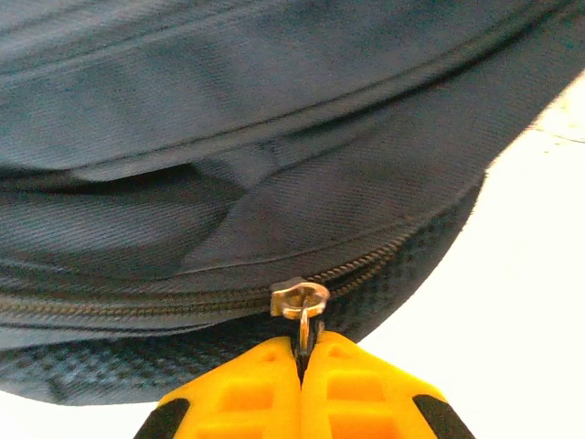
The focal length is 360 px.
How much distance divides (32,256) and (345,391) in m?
0.083

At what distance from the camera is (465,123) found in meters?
0.099

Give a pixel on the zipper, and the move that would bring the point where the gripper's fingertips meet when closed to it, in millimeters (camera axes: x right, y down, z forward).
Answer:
[136,306], offset (-43, -12, 1)

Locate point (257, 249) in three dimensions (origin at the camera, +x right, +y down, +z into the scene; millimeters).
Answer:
(-11, 9, 102)

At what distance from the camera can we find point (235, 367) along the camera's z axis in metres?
0.074

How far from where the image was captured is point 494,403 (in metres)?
0.187

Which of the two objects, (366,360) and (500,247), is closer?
(366,360)

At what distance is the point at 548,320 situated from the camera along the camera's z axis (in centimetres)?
18.1

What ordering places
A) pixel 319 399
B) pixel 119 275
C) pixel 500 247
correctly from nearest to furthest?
pixel 319 399 → pixel 119 275 → pixel 500 247

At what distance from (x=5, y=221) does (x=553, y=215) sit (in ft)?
0.698

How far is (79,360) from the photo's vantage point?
0.342 feet

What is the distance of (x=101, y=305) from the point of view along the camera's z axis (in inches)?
3.61

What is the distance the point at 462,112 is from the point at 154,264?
0.311ft

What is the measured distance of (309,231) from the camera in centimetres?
10.3

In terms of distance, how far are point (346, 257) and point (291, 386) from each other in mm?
46

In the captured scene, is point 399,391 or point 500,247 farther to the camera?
point 500,247

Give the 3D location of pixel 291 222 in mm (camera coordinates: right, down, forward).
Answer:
(-1, 1, 102)

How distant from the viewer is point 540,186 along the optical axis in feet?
0.542
